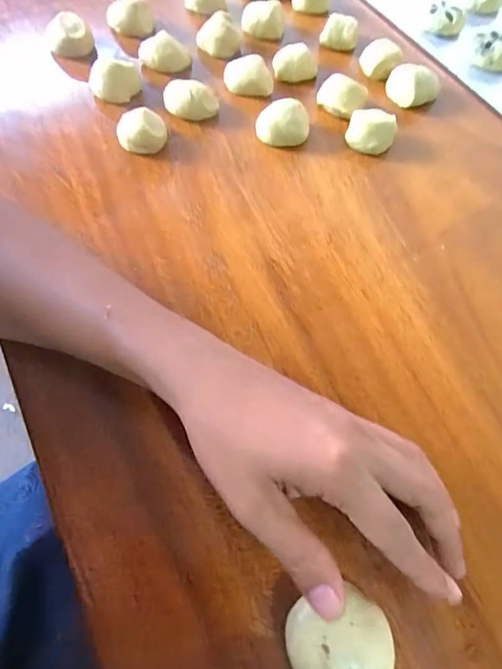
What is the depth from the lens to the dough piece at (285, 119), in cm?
39.7
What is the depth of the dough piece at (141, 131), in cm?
38.0
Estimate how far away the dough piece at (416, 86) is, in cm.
43.1
